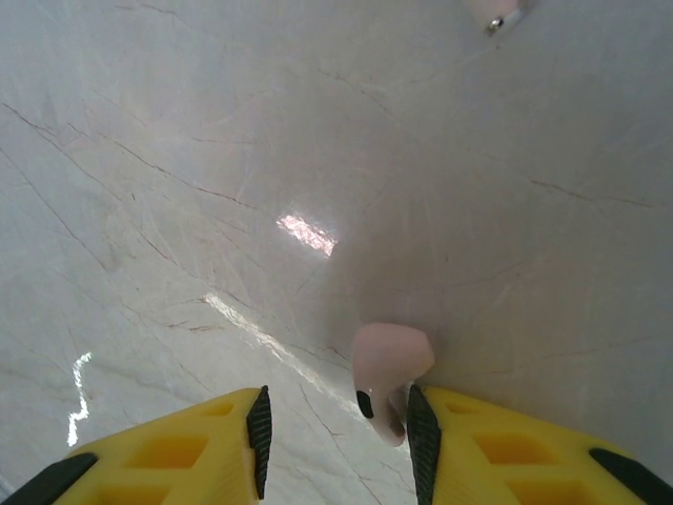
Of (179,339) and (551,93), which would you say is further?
(179,339)

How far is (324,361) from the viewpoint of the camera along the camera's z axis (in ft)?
0.329

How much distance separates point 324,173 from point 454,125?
0.087ft

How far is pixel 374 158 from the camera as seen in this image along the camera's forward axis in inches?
3.03

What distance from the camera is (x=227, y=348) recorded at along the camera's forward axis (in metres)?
0.114

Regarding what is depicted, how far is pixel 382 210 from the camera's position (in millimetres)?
80

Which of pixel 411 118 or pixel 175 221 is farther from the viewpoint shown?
pixel 175 221

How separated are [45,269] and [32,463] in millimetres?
141

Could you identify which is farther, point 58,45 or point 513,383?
point 58,45

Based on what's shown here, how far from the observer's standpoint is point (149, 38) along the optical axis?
89mm

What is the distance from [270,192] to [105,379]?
11.0cm

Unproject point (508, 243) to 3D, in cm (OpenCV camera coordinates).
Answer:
(3.1, -0.2, 7.2)

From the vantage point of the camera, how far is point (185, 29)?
84mm

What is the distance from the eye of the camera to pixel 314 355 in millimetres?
101

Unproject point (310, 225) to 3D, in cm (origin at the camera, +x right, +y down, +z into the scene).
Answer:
(-0.4, -0.6, 8.8)

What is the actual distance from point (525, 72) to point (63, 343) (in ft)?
0.562

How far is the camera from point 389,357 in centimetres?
8.6
